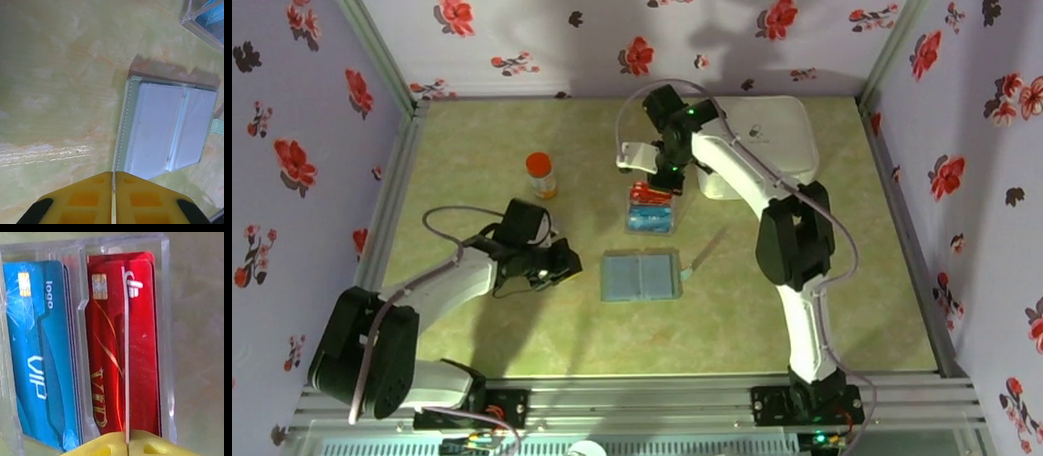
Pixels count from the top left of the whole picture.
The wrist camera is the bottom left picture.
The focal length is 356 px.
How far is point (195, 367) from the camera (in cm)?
21.0
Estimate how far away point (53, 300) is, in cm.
15.0
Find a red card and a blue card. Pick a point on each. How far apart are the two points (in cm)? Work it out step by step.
Red card: at (141, 338), depth ≈ 14.3 cm
Blue card: at (36, 356), depth ≈ 16.3 cm
Gap across the image ≈ 4.8 cm
Depth gap = 16.3 - 14.3 = 2.0 cm
Straight-line distance = √(gap across the image² + depth gap²) = √(4.8² + 2.0²) = 5.2 cm
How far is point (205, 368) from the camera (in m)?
0.21
